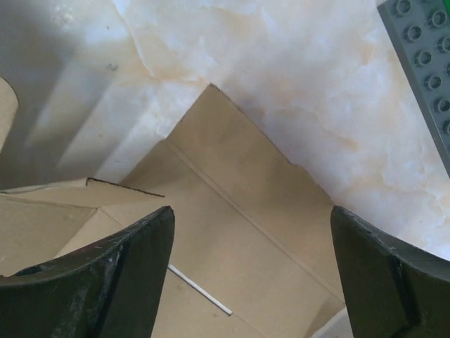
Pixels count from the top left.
Straight-line range from the fingertips to the cardboard located at x=252, y=246: 3 inches.
